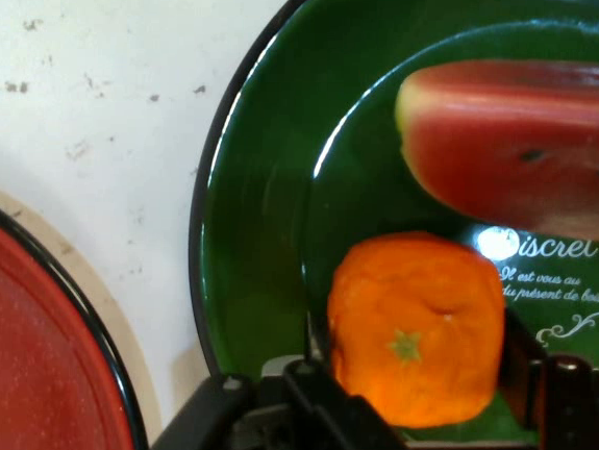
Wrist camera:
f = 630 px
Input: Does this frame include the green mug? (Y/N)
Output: N
Input: Locate the green plate and estimate the distance from the camera (metres). (Use "unknown" if it's out of view.)
Output: (263,191), 0.222 m
